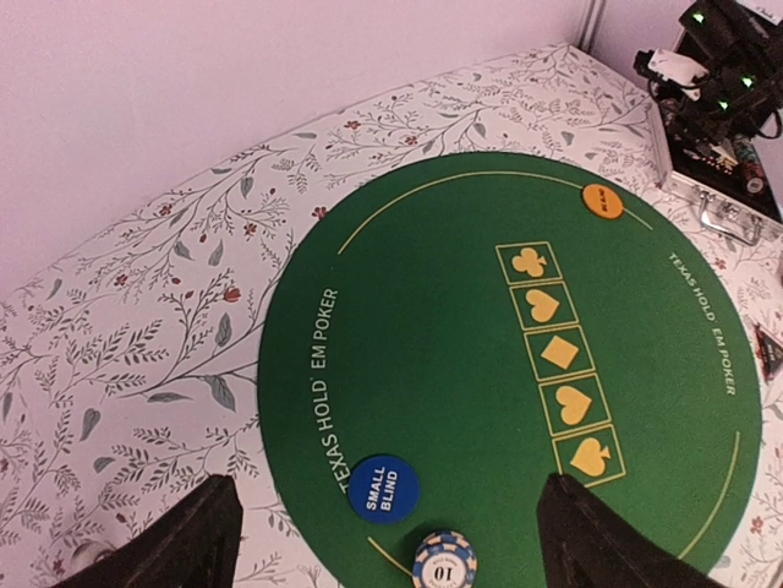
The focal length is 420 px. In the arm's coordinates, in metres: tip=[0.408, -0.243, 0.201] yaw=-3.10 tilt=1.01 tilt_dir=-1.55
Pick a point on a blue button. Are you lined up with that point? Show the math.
Blue button: pixel (384, 489)
Going straight down, the gripper lands at: (381, 516)
Error right in the picture ≈ 0.002 m
Error up in the picture ≈ 0.020 m
Picture right, in the arm's axes = (cos(yaw), sin(yaw)) = (cos(-3.10), sin(-3.10)) = (-0.999, -0.042)
Picture up, in the arm's axes = (-sin(yaw), cos(yaw)) = (0.042, -0.999)
Move = error right × picture right + error up × picture up = 0.002 × (-0.999, -0.042) + 0.020 × (0.042, -0.999) = (-0.001, -0.020) m
New position = tip + move = (0.408, -0.243) + (-0.001, -0.020) = (0.407, -0.263) m
Distance to move = √((-0.001)² + (-0.020)²) = 0.02002 m
Lined up (within 0.02 m)? 0.02002 ≥ 0.02, so no
